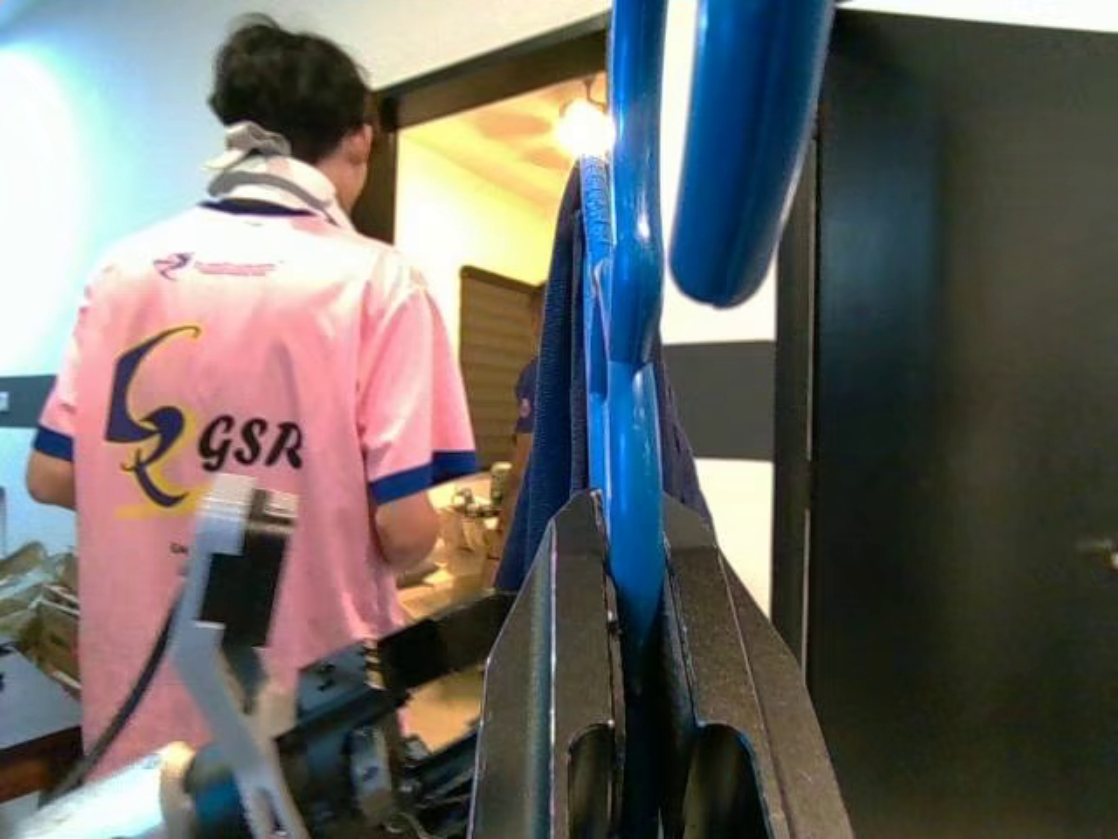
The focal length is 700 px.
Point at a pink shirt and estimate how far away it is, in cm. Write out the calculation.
Pixel: (247, 455)
Opposite edges: (75, 484), (466, 418)
Apparent size = √((466 - 75)² + (484 - 418)²) = 397 px
Actual size ≈ 48.7 cm
Distance = focal length × actual size / apparent size = 700 × 48.7 / 397 = 85.9 cm
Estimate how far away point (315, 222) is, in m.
0.89
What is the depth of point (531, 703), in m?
0.07
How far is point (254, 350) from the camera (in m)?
0.81
